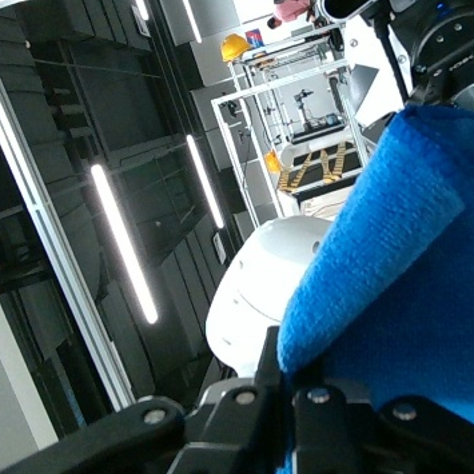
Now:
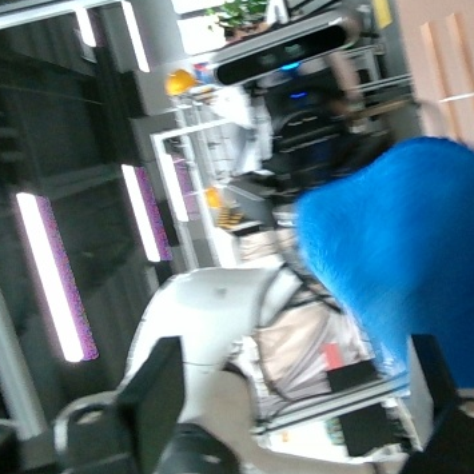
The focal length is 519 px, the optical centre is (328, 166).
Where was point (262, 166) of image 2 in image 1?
moved
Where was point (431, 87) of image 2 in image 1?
out of view
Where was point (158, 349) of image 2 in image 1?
on the gripper
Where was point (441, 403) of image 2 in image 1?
on the gripper
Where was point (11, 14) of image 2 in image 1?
out of view
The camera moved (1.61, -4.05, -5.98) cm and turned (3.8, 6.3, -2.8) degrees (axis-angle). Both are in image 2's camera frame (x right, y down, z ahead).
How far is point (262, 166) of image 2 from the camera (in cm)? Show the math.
Same point in image 1: it moved, so can't triangulate
Depth: about 35.5 cm
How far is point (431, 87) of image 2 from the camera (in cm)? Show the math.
Same point in image 1: out of view, so can't triangulate
Depth: about 121.5 cm
